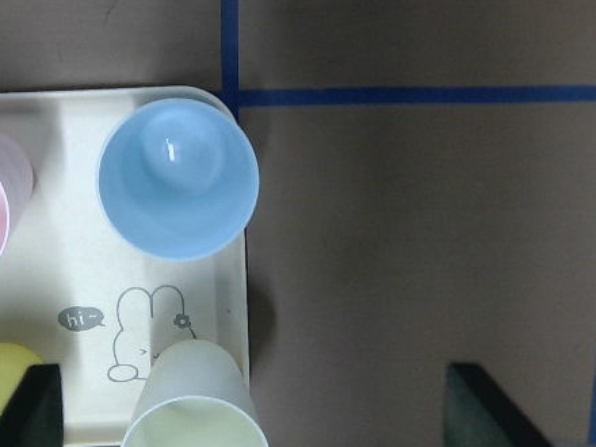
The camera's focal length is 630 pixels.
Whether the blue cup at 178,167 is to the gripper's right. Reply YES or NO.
NO
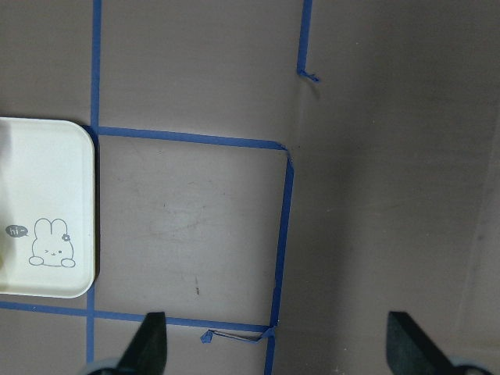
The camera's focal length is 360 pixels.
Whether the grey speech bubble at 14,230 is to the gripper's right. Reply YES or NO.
NO
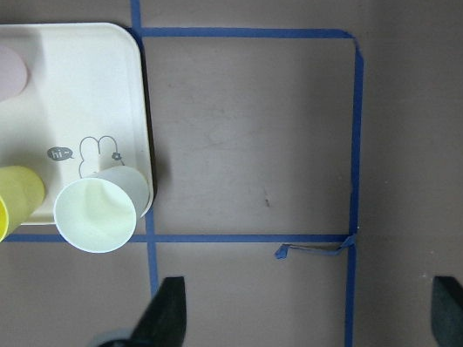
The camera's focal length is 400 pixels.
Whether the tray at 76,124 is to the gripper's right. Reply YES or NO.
NO
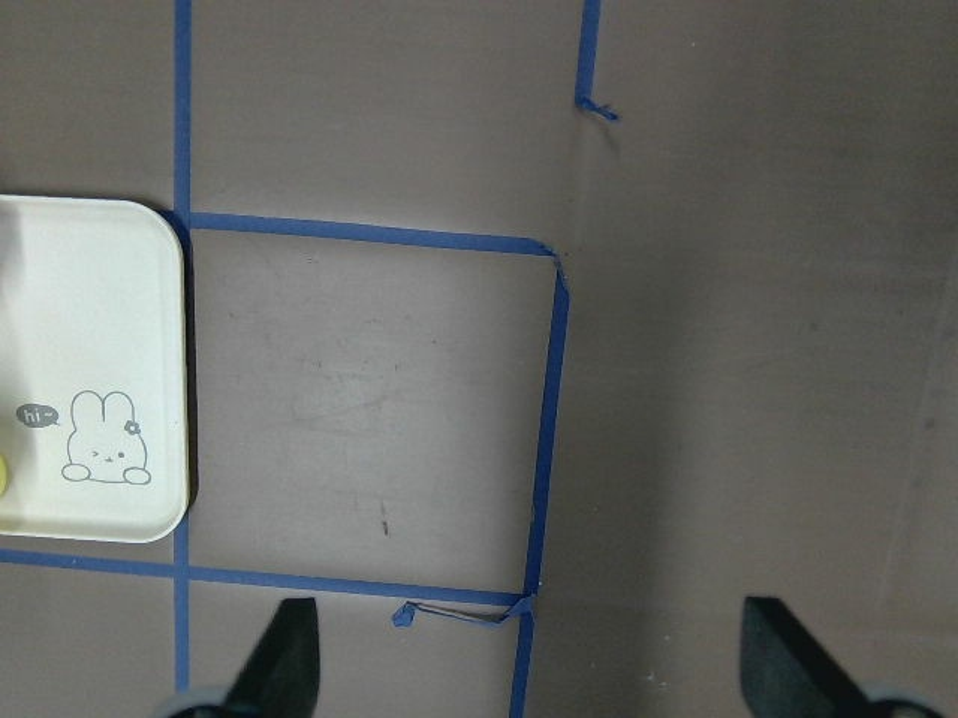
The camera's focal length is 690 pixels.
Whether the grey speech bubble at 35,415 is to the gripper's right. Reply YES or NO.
NO
